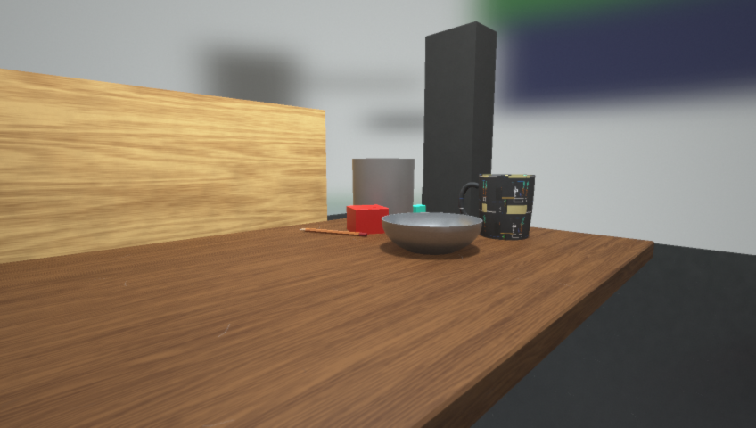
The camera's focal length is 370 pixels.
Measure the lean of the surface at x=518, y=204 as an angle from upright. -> 3°.
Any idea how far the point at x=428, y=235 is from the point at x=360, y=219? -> 214 mm.
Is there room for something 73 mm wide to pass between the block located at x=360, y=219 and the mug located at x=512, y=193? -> Yes.
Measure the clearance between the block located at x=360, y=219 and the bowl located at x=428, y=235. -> 72 mm.
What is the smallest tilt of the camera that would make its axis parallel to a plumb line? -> 82°.
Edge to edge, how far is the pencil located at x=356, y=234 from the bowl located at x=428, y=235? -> 71 mm.
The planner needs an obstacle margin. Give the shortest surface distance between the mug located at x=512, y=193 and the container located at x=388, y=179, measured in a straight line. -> 126 mm.
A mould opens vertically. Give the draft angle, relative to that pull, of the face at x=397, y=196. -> 1°.
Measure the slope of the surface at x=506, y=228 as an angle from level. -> 85°.
